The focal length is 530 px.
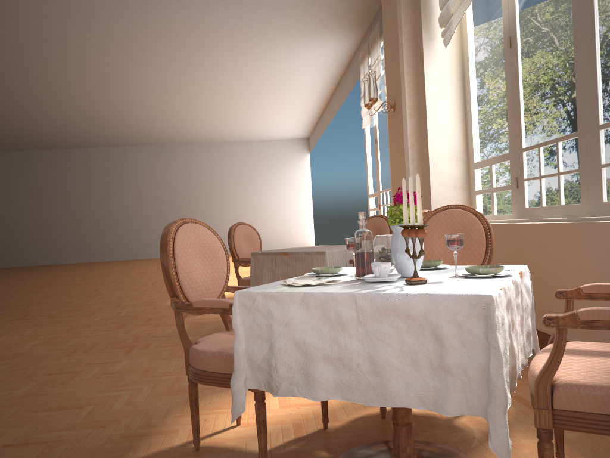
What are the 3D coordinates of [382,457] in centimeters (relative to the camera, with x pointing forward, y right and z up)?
(182, 27, -77)

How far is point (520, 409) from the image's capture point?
2.34 metres

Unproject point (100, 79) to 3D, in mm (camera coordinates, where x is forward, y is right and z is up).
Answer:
(10496, -4054, 3105)

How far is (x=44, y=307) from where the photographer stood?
22.5 feet

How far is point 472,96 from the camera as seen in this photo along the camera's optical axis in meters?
4.47

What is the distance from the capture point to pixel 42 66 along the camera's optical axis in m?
9.54

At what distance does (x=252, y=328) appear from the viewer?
5.30 feet

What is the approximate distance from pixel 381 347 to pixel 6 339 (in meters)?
4.46

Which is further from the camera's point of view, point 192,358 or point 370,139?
point 370,139

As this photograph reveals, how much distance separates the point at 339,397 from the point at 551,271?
2.13 metres

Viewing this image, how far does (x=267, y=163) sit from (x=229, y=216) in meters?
2.36

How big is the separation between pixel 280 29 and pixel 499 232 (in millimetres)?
5951

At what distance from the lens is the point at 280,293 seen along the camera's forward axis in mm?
1567

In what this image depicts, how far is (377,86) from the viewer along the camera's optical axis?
24.5 ft

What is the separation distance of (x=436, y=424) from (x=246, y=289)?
1118 millimetres

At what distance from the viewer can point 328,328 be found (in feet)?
4.91

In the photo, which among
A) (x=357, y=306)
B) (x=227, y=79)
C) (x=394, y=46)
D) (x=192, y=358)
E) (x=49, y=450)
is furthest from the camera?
(x=227, y=79)

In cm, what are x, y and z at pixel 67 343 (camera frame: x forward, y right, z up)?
(440, -198, -90)

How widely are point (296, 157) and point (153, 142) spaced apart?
499 centimetres

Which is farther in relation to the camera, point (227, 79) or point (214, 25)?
point (227, 79)

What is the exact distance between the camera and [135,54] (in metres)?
9.19

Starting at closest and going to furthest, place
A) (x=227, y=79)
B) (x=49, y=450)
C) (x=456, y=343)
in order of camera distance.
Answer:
(x=456, y=343) → (x=49, y=450) → (x=227, y=79)

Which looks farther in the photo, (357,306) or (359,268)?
(359,268)
